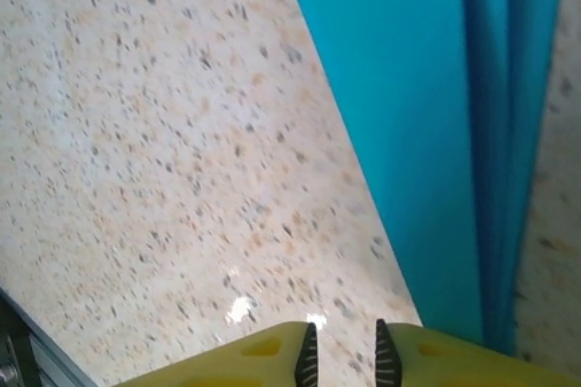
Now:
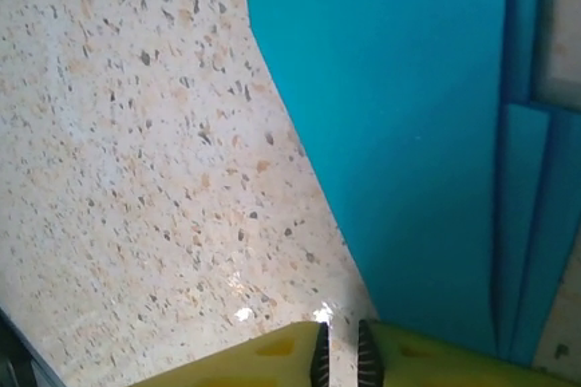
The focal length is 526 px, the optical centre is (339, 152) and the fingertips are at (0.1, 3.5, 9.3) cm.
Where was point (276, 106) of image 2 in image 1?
[270, 21]
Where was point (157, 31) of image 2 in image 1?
out of view
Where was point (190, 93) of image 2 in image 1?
[192, 22]
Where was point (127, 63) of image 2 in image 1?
[134, 5]
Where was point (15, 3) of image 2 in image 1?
out of view
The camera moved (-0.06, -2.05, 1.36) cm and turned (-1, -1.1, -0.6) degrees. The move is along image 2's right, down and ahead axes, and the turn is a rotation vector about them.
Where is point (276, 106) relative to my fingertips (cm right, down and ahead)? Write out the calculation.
In image 1: (270, 21)
Lens distortion: small
With the camera's turn undone = (270, 21) rotated by (1, 1.1, 0.6) degrees = (281, 11)
Shift in y = 11 - 106 = -95 px
Pixels from centre = 11 - 152 = -141 px
Depth = (focal length * move down - pixels from centre * move ahead) / shift = (526 * (-2.05) - (-141) * 1.36) / (-95) = (-1078.3 - (-191.76)) / (-95) = -886.54 / (-95) = 9.3 cm
Right of the camera = (x - centre x) * depth / focal length = (276 - 339) * 9.3 / 526 = -1.1 cm
Down from the camera = (y - centre y) * depth / focal length = (106 - 152) * 9.3 / 526 = -0.8 cm
From the fingertips = (right, down, depth) - fingertips = (-1.1, -0.8, 9.3) - (0.1, 3.5, 9.3) = (-1.2, -4.3, 0.0) cm
Between the fingers? no
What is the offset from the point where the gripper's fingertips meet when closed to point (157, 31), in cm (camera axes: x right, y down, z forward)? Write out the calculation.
In image 1: out of view, so can't triangulate
Estimated depth ~ 11.0 cm
Right of the camera = (x - centre x) * depth / focal length = (157 - 339) * 11.0 / 526 = -3.8 cm
Down from the camera = (y - centre y) * depth / focal length = (31 - 152) * 11.0 / 526 = -2.5 cm
From the fingertips = (right, down, depth) - fingertips = (-3.8, -2.5, 11.0) - (0.1, 3.5, 9.3) = (-3.9, -6.0, 1.7) cm
Between the fingers? no
